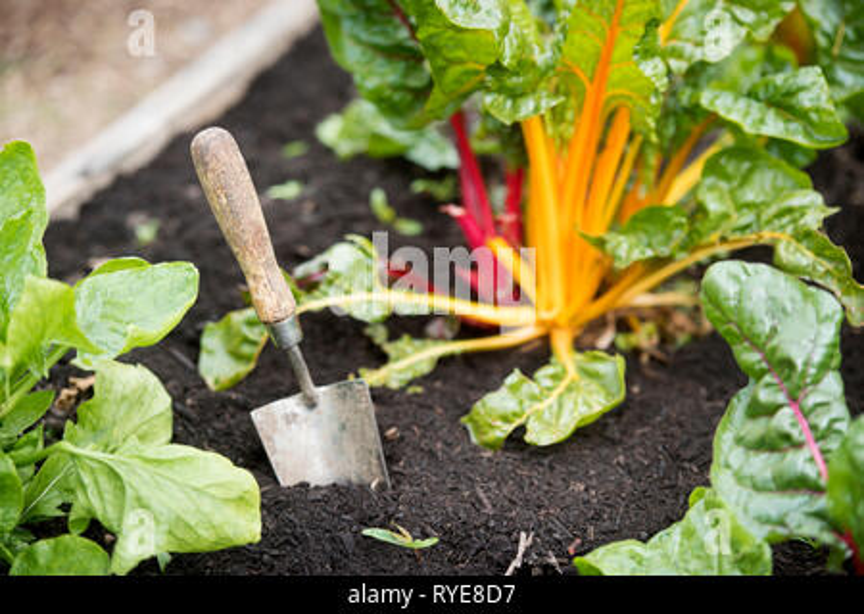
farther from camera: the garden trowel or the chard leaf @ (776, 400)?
the garden trowel
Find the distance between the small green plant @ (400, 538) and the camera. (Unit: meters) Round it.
0.71 m
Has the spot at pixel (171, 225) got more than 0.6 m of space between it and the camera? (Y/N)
Y
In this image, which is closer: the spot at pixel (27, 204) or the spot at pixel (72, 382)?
the spot at pixel (27, 204)
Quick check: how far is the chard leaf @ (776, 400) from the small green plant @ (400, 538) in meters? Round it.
0.22 m
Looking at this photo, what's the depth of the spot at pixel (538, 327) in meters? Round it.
0.90 m
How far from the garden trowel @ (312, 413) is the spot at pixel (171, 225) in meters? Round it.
0.30 m
